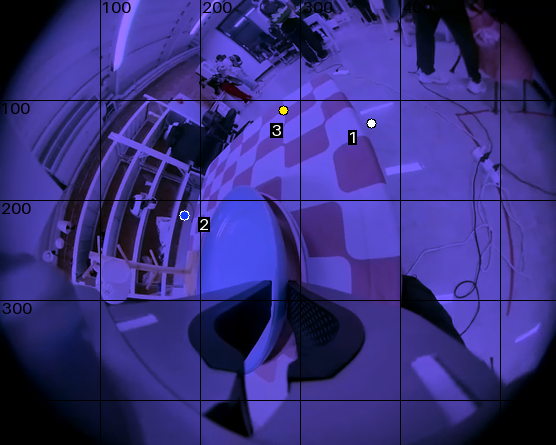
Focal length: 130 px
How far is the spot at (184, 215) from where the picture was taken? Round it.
7 feet.

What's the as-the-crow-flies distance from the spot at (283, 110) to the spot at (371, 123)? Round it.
3 feet.

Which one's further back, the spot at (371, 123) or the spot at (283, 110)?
The spot at (371, 123).

